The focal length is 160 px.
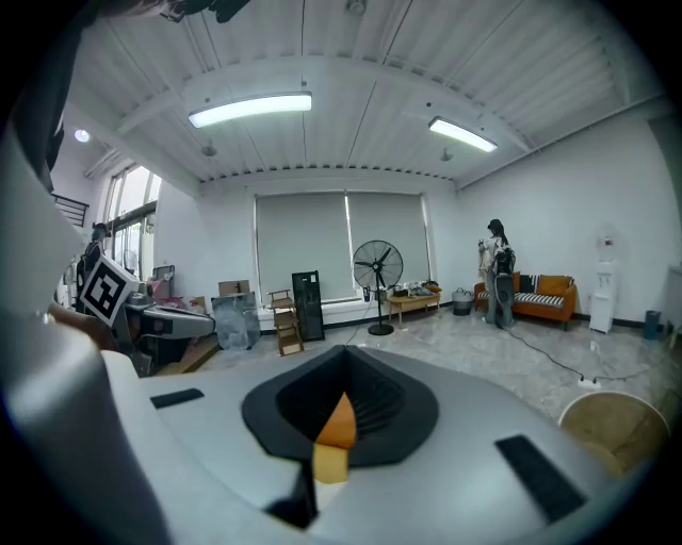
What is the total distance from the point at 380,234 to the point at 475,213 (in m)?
2.260

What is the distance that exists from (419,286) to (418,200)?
6.518 feet

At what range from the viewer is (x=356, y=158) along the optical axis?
96.80 inches

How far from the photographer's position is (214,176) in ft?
7.276

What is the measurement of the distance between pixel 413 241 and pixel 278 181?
2959 millimetres

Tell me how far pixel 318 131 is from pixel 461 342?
3333mm

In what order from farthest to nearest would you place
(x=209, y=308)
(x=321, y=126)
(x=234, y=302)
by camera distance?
(x=209, y=308)
(x=234, y=302)
(x=321, y=126)

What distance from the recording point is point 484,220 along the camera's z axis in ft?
8.884

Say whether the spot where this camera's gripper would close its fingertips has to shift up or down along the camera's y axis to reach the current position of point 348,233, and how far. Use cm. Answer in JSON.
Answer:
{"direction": "up", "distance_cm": 75.5}

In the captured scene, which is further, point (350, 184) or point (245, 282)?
point (350, 184)

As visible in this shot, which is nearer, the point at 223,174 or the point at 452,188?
the point at 223,174

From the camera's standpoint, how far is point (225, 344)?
1.958m

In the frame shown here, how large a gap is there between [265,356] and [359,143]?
334.0 centimetres

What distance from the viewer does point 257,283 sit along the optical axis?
106.10 inches

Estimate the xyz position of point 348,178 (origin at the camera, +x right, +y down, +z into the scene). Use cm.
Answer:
(6.5, -173.0, 279.0)

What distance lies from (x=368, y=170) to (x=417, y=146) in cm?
103.2

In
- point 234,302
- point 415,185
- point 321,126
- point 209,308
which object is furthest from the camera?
point 415,185

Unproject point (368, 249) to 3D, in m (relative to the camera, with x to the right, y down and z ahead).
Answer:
(0.344, -0.310, 2.416)

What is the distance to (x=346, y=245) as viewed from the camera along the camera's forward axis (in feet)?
9.994

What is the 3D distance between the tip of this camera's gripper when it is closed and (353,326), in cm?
287.9

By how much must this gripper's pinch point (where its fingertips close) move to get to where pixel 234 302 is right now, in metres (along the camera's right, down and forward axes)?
(-1.571, 0.418, 1.903)

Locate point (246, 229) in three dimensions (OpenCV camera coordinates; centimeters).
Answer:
(-177.9, -73.2, 258.7)

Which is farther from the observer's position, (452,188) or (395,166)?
(452,188)

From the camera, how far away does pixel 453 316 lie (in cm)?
256.9

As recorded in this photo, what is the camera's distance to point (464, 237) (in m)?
3.249

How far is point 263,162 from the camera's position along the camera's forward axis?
2.222 metres

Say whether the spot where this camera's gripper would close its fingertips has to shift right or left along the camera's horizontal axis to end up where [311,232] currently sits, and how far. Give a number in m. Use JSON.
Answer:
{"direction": "left", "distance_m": 0.628}
